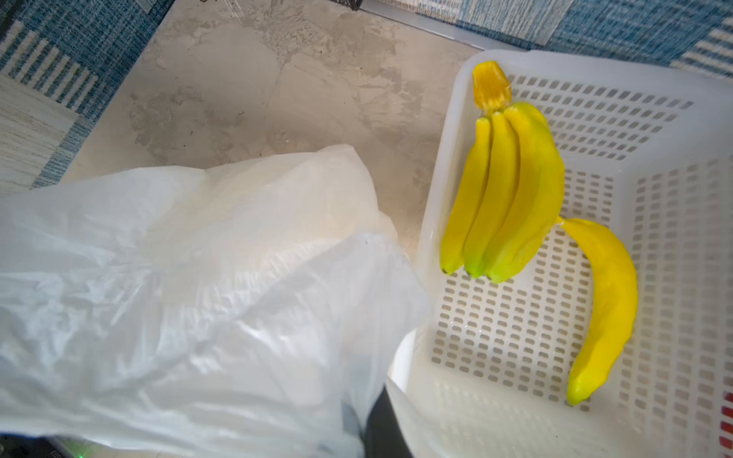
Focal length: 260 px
If the gripper needs to retreat from the banana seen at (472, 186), does it go left or right from the camera's viewpoint?

left

Scanning this image left to right, as in English, would you reach the white basket seen at (642, 121) before or after the centre?

after

